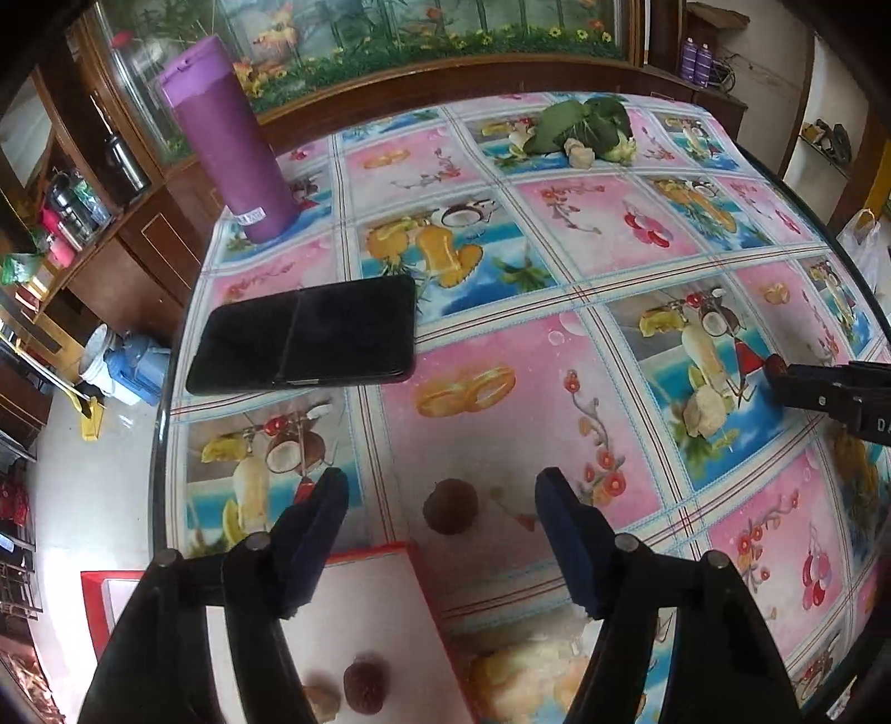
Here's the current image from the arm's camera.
Turn the image a quarter turn counterclockwise. Which of the small brown round fruit at pixel (450, 505) or the purple flask would then be further right?
(1) the small brown round fruit
(2) the purple flask
1
After a left-right mirror of this image, would the black phone sit in the left or right half?
(1) left
(2) right
2
To slide the black phone toward the small brown round fruit at pixel (450, 505), which way do I push it, left or right, from the camera's view?
(1) right
(2) left
1
Moving the purple flask the least distance sideways to touch a side border, which border, left or right, would it touch?
(1) right
(2) left
2
If this photo were rotated 180 degrees, which side of the purple flask would the small brown round fruit at pixel (450, 505) be on: left or right?
(1) left
(2) right
1
